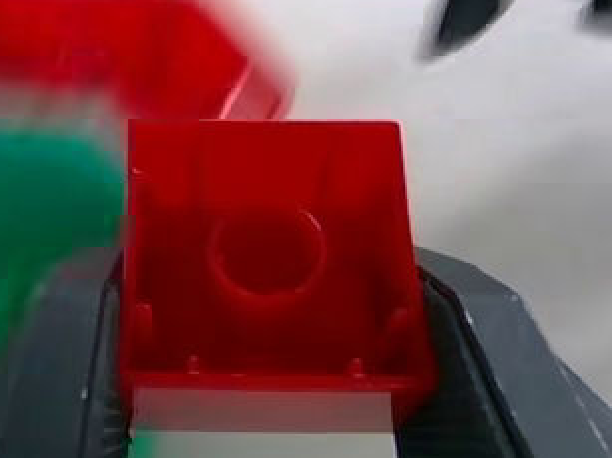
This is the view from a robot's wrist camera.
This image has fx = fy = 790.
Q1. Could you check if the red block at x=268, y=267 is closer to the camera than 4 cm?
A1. no

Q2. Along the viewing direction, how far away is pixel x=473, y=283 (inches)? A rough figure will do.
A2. About 3 in from the camera.

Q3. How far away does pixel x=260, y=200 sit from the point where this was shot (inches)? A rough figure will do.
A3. Approximately 4 in.

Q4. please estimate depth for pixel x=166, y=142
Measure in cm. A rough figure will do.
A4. 9 cm or so.

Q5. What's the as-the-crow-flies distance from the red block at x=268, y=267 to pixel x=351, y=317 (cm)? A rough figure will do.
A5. Around 1 cm.

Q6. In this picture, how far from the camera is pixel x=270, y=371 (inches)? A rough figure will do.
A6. Around 3 in.

